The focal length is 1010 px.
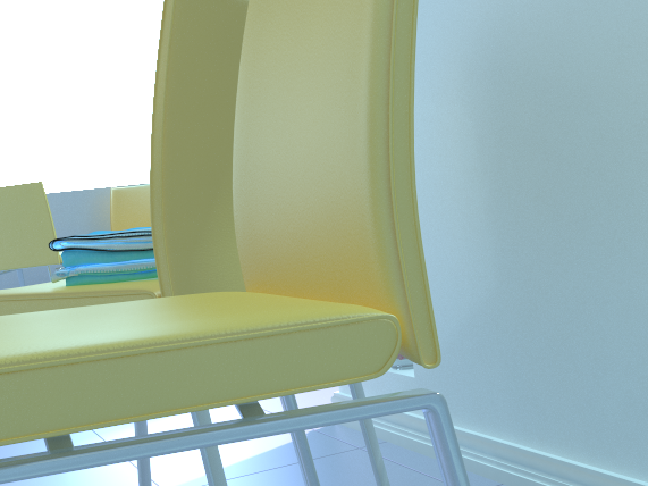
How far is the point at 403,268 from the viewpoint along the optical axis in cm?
63

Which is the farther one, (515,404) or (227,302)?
(515,404)

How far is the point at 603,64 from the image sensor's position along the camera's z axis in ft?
3.85

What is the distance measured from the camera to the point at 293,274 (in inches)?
33.4

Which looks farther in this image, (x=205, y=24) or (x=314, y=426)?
(x=205, y=24)

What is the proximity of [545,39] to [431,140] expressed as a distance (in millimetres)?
336

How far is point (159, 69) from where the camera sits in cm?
112

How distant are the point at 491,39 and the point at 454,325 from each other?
18.0 inches

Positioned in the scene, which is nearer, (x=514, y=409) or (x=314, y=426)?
(x=314, y=426)

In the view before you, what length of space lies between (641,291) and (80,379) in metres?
0.79

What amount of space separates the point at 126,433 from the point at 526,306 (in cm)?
115

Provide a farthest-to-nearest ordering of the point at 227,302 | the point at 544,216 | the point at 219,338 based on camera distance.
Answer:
the point at 544,216
the point at 227,302
the point at 219,338

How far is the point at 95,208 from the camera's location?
607 centimetres

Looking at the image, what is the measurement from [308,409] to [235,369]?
6 centimetres

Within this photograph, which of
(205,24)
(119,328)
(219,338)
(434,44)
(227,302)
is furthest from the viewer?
(434,44)

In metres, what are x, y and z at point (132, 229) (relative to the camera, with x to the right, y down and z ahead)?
(-0.26, -0.02, 1.40)

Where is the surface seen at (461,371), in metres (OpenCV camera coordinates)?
(0.22, 0.20, 1.58)

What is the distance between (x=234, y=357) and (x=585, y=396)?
32.1 inches

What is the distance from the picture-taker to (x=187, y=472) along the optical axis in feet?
5.91

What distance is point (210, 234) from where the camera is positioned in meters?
1.18

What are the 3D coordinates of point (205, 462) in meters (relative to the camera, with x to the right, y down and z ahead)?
(-0.13, 0.24, 1.13)

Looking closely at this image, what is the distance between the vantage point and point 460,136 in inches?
58.8

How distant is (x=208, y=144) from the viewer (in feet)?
3.86
